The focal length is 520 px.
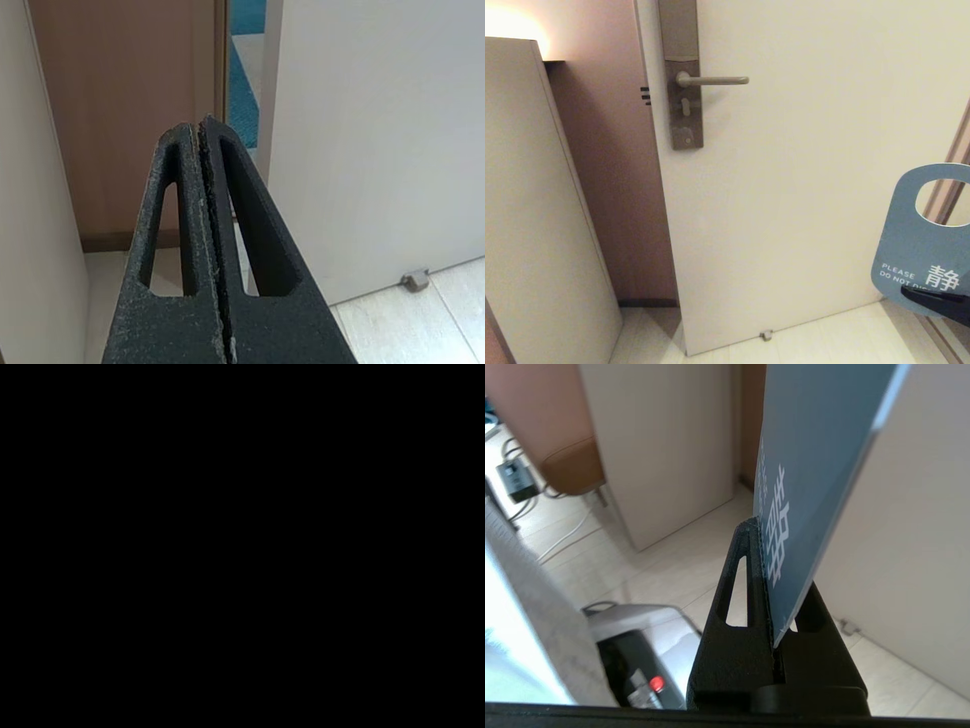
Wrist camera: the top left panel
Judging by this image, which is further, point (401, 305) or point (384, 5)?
point (401, 305)

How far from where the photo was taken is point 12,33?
580 millimetres

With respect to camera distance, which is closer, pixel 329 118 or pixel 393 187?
pixel 329 118

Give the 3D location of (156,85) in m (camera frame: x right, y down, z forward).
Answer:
(-0.150, -0.166, 0.880)

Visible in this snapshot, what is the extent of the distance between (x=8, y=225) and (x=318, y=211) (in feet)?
1.475

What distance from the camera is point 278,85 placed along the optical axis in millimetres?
622

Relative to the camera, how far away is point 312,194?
0.763m

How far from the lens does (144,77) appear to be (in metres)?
0.864

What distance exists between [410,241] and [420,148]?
0.697ft

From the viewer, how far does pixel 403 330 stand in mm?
956

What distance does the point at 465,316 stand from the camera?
3.244 feet

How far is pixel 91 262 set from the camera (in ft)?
3.330

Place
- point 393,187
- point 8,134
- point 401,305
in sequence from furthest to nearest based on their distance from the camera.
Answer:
1. point 401,305
2. point 393,187
3. point 8,134

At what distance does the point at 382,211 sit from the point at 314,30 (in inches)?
14.22

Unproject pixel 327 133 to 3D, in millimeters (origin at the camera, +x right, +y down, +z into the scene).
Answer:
(106, -63, 697)

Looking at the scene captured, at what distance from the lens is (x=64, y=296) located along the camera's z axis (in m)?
0.767

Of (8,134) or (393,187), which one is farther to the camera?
(393,187)

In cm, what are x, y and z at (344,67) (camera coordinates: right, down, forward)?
(11.8, -13.7, 63.9)

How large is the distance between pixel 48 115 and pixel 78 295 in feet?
1.082

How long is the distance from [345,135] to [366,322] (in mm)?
401

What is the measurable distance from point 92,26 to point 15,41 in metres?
0.205

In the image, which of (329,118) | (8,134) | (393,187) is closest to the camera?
(8,134)

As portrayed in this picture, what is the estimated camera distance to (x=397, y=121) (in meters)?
0.733
